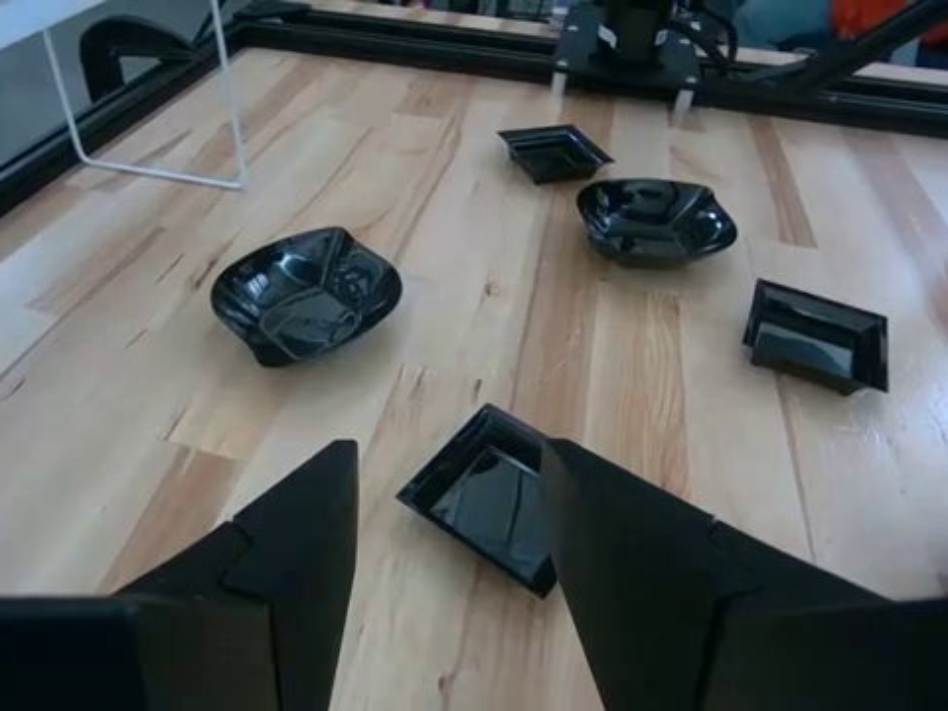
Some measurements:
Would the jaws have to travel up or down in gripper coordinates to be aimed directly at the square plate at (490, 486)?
Down.
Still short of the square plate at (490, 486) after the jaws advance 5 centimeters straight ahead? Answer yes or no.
Yes.
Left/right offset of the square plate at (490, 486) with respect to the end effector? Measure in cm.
Right 2.7 centimeters.
